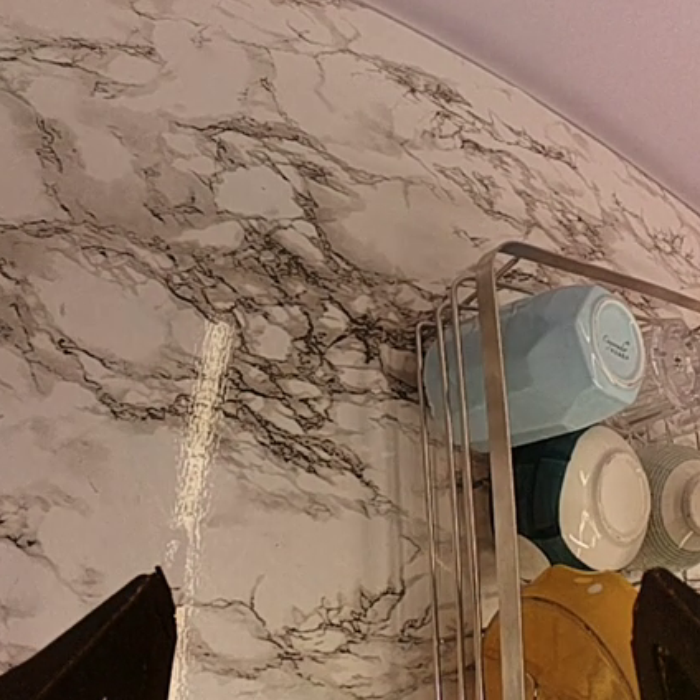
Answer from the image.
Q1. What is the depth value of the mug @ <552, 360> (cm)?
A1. That's 26.0 cm.

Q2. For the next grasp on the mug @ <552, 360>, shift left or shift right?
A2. I'm going with right.

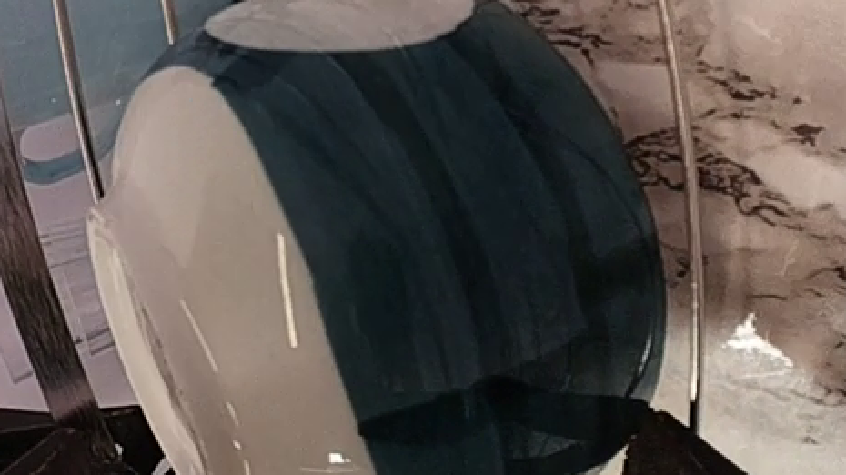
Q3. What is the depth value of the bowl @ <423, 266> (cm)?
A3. That's 7.0 cm.

